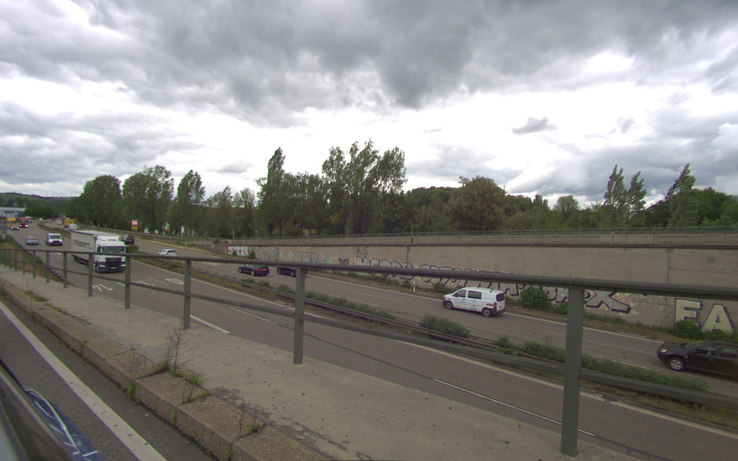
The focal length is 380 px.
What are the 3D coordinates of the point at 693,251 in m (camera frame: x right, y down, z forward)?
(21.98, 1.46, 25.56)

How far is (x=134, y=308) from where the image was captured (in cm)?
2728

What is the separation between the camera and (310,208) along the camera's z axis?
64.8 metres

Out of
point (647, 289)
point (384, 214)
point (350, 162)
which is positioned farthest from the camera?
point (350, 162)

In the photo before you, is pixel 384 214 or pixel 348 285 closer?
pixel 348 285

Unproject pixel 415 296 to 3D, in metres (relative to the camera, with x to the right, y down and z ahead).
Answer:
(5.07, 6.32, 36.99)

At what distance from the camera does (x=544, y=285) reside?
104 feet

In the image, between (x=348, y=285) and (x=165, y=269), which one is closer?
(x=348, y=285)

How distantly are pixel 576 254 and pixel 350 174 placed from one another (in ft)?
140

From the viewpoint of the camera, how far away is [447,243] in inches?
1483

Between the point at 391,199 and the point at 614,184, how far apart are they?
27.2m

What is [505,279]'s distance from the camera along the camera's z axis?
33917mm

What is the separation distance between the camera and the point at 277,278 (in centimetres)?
4494

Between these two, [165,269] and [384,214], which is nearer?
[165,269]

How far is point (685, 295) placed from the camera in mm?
25795

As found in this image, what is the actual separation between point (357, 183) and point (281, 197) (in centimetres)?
1363

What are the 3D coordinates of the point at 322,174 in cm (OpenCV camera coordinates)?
(-734, -960, 6876)

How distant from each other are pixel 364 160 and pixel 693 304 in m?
49.5

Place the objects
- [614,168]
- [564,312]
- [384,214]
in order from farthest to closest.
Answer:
[384,214]
[614,168]
[564,312]

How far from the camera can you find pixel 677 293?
85.4ft

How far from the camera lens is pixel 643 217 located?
4137 centimetres

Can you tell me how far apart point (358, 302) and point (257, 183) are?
156 ft

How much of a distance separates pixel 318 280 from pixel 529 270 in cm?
2312
